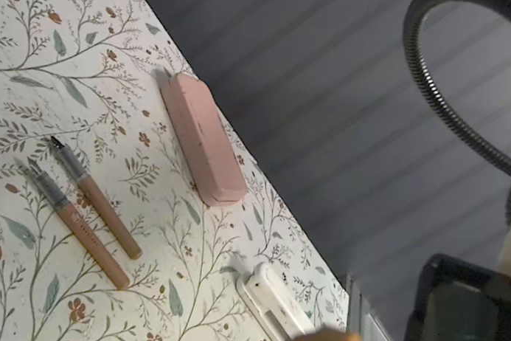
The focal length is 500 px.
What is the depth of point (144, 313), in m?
0.413
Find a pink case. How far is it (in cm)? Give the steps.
Position in the image: (190, 104)
Edges: (178, 75), (228, 204)
Size in pixels = √((228 - 178)² + (204 - 75)²) = 138 px
Physical size ≈ 16.5 cm
Distance = focal length · physical size / size in pixels = 500 · 16.5 / 138 = 59.8 cm
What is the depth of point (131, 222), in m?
0.456
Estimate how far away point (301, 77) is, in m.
0.782
